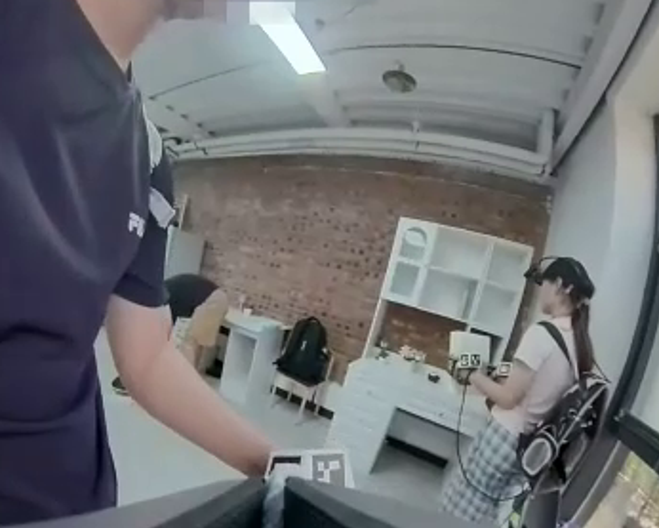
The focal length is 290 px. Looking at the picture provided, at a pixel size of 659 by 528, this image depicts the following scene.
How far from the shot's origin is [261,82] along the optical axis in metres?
2.578

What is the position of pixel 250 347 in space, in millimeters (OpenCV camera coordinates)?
(-726, 760, 2507)

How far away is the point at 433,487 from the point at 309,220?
2668mm

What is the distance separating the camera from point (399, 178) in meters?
2.761

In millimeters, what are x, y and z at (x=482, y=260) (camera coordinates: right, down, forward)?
(1159, -66, 2159)

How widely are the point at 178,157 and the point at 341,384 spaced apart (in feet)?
11.419

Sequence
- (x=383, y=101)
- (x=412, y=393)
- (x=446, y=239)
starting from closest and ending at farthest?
(x=412, y=393) < (x=446, y=239) < (x=383, y=101)

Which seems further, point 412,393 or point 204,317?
point 204,317

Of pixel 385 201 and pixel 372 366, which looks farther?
pixel 385 201

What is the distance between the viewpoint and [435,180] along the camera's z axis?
2643mm

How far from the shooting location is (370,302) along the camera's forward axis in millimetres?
2665

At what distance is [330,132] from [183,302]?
6.306 ft

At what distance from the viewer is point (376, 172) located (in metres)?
2.847

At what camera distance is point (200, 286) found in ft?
7.317

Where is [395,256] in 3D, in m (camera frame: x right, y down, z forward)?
(0.517, -0.068, 2.333)

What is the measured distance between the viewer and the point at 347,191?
9.571 feet

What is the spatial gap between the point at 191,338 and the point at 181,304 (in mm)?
298

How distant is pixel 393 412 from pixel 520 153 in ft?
6.797

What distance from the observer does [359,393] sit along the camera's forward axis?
1909 millimetres

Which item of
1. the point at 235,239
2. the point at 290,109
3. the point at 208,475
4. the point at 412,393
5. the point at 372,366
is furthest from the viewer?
the point at 235,239

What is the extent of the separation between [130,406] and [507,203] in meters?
3.530

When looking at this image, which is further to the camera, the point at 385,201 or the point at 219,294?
the point at 385,201

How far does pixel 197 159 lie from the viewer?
3639mm
